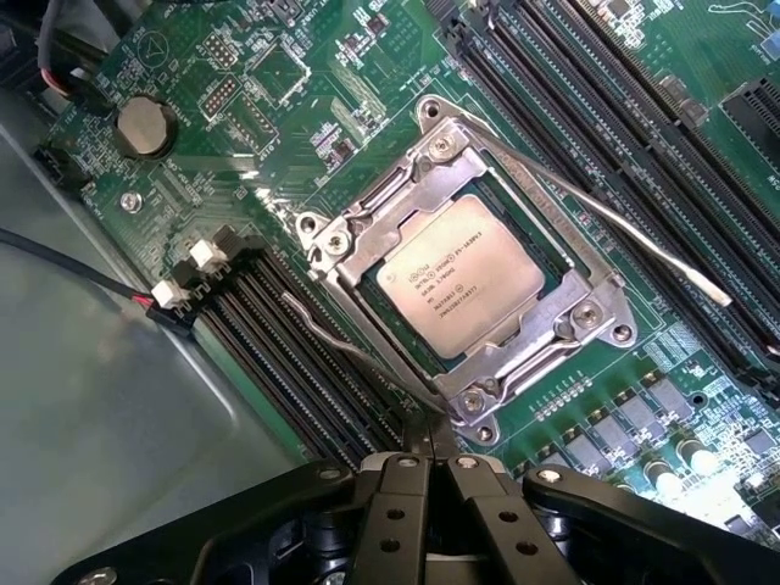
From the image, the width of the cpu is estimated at 1.7 inches.
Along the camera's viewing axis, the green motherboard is 6.4 inches out.
